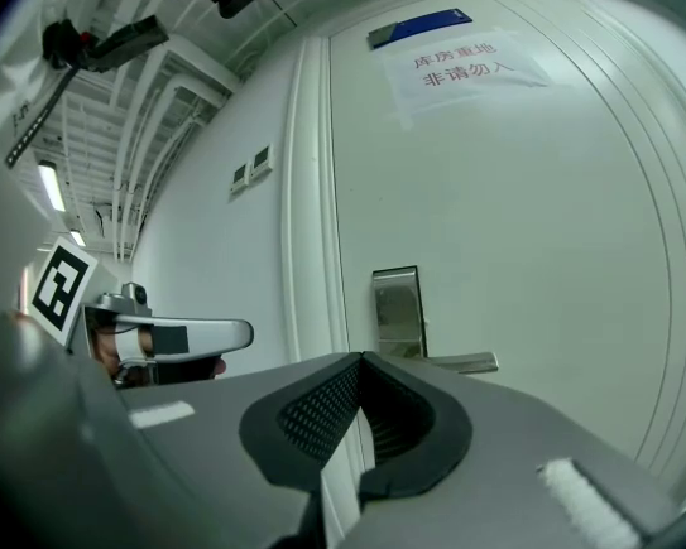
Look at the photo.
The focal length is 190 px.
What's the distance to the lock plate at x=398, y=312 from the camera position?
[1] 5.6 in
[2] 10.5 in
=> [2]
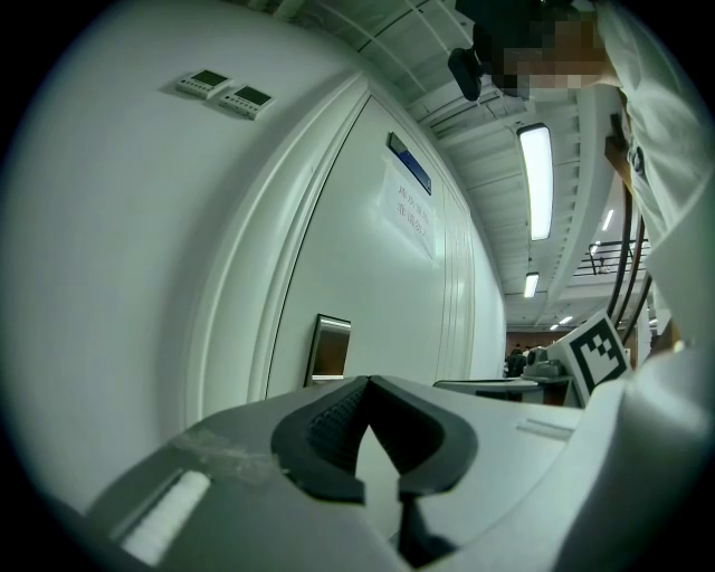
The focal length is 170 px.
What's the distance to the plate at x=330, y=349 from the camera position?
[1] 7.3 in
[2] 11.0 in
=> [2]
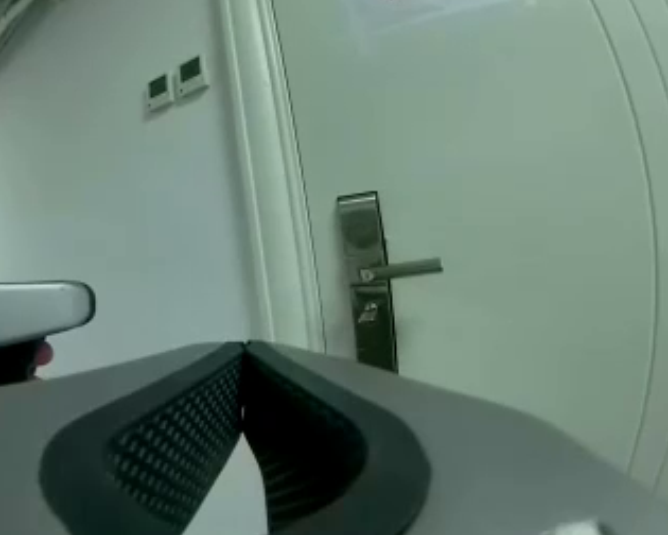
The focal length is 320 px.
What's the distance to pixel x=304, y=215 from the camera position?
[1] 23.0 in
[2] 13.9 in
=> [1]
